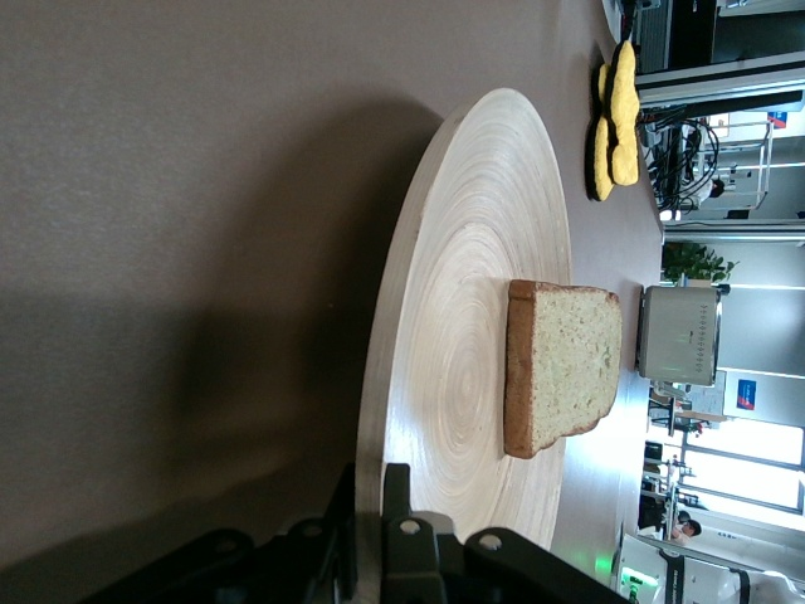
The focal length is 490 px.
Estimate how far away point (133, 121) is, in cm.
11.6
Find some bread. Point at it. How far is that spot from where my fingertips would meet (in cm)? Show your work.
Where the fingertips would meet: pixel (375, 491), depth ≈ 16.4 cm
Bread: pixel (566, 365), depth ≈ 33.3 cm
Forward = object depth - fingertip depth = 33.3 - 16.4 = 16.9 cm
Right of the fingertips ≈ 12.0 cm
Down from the fingertips ≈ -2.3 cm
Distance = √(forward² + right² + down²) = √(16.9² + 12.0² + (-2.3)²) = 20.9 cm
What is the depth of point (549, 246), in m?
0.32
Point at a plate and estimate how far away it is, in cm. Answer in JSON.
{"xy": [478, 252], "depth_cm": 25.2}
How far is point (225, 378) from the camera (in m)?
0.14
